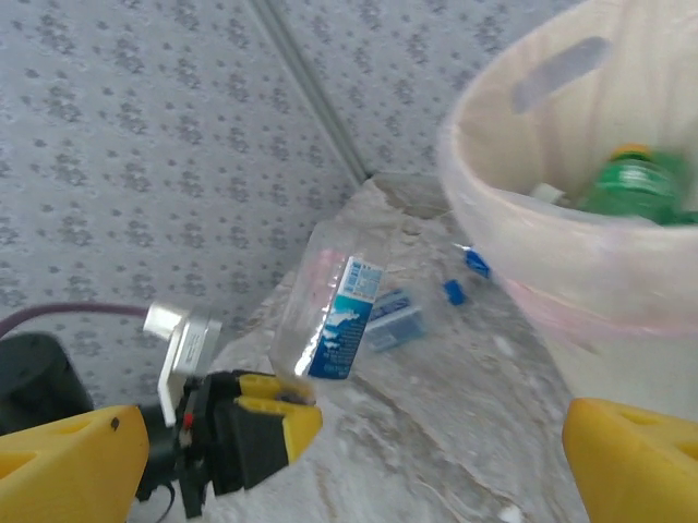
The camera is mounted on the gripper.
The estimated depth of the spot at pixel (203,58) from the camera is 682 mm.
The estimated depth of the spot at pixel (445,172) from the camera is 264 mm.
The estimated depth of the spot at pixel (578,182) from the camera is 403 mm.
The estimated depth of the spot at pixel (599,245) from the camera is 177 mm.
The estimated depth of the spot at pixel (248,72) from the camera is 736 mm.
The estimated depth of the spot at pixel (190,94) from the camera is 680 mm.
